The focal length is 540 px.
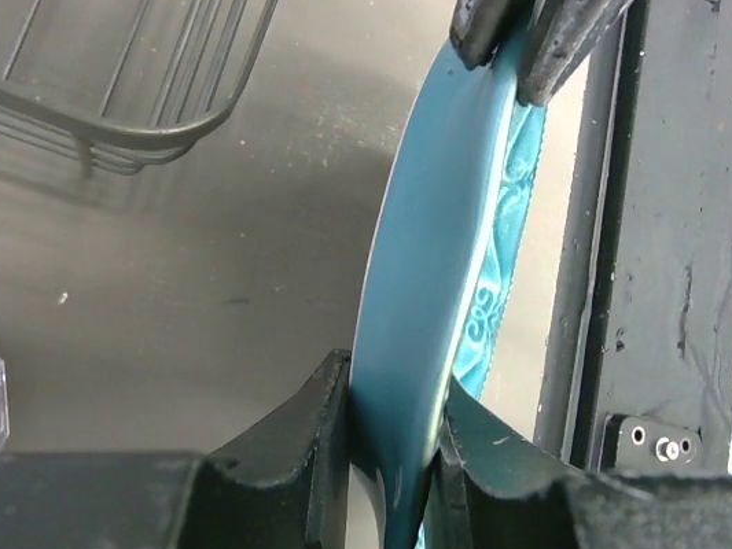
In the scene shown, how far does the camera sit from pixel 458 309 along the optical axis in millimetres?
80

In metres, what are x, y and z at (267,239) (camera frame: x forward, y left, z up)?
(0.232, 0.042, 0.015)

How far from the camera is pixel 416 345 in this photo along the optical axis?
8.6 cm

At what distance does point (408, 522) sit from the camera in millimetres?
84

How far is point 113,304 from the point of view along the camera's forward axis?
205 millimetres

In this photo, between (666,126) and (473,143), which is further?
(666,126)

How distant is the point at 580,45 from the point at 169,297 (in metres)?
0.18

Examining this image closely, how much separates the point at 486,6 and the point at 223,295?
17.6 centimetres

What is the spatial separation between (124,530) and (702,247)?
38.4 centimetres

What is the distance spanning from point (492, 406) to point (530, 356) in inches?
1.38

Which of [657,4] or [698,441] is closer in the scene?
[698,441]

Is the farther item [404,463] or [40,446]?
[40,446]

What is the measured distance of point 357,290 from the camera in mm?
246

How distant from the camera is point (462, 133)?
0.08 metres

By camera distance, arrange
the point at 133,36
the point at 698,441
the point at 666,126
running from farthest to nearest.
the point at 666,126
the point at 698,441
the point at 133,36

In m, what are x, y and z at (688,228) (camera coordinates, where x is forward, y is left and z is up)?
(0.335, -0.206, 0.029)

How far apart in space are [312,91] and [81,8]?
9.5cm

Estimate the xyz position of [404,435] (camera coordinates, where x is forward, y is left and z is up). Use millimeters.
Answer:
(87, -6, -27)

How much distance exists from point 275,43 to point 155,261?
111 millimetres

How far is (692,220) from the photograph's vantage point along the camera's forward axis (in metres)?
0.34

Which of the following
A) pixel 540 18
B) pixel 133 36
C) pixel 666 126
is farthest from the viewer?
pixel 666 126

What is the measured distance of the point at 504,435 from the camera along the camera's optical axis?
8.6 centimetres

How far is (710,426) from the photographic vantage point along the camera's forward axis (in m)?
0.32
